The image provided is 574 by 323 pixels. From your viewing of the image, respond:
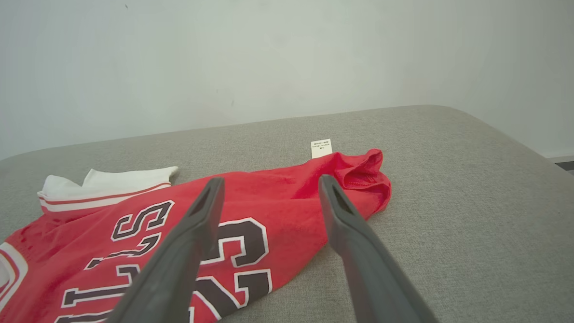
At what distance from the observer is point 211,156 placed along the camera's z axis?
360 millimetres

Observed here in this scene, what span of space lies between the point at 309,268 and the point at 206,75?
566mm

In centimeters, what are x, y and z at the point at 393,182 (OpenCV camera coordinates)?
(12.2, 2.4, 27.1)

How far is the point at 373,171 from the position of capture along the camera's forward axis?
25.1 cm

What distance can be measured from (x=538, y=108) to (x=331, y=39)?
2.020ft

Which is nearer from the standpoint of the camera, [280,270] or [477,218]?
[280,270]

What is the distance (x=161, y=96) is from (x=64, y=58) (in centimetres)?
25.7

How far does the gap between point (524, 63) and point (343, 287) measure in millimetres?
775

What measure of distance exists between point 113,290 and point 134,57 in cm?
60.6

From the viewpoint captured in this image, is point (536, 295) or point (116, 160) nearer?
point (536, 295)

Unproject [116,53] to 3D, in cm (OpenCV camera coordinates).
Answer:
(-42.6, -27.1, 58.2)

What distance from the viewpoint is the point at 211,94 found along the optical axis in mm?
632

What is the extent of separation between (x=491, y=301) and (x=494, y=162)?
0.645 ft

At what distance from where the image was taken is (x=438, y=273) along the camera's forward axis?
7.15 inches

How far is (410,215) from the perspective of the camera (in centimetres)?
22.9

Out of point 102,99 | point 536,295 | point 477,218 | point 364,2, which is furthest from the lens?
point 102,99

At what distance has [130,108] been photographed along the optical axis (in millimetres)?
646

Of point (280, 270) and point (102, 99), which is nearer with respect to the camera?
point (280, 270)

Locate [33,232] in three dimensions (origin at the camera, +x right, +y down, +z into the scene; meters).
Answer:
(-0.283, 0.078, 0.238)

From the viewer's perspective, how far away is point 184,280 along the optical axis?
6.5 cm

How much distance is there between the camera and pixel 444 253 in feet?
0.64

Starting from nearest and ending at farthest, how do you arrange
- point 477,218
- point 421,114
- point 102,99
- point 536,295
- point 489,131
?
point 536,295, point 477,218, point 489,131, point 421,114, point 102,99

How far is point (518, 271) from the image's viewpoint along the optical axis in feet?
0.58
